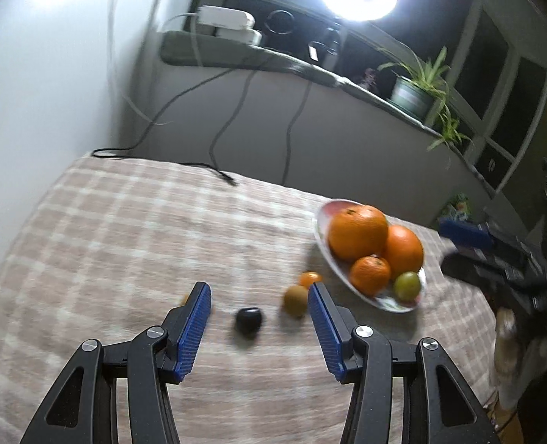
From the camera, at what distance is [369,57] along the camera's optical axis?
101.0 centimetres

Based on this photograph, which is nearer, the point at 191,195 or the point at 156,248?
the point at 156,248

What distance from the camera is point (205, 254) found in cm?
21.8

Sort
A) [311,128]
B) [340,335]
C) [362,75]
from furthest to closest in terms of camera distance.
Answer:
[362,75], [311,128], [340,335]

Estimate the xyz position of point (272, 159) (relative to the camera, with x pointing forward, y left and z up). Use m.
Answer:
(0.612, 0.002, 0.168)

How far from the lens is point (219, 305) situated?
184 millimetres

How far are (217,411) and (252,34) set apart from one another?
617 mm

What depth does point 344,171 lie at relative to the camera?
66.6 cm

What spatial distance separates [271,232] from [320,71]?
430 mm

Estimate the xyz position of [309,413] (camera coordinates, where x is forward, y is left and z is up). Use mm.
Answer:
(131, -30, -146)

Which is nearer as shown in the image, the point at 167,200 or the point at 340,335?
the point at 340,335

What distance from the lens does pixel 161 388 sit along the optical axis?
49 millimetres

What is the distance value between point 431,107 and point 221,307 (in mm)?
825

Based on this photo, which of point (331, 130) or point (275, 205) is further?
point (331, 130)

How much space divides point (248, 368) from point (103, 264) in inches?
5.95

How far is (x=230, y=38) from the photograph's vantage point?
401mm

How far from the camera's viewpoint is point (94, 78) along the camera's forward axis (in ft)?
0.767

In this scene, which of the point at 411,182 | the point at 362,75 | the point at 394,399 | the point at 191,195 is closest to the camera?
the point at 394,399

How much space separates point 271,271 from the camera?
0.231m

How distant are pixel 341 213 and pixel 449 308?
26.4 cm

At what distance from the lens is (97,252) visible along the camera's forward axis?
0.168m

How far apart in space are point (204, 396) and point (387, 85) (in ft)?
5.000

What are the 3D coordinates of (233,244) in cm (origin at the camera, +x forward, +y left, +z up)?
(23.9, 4.1, -2.3)
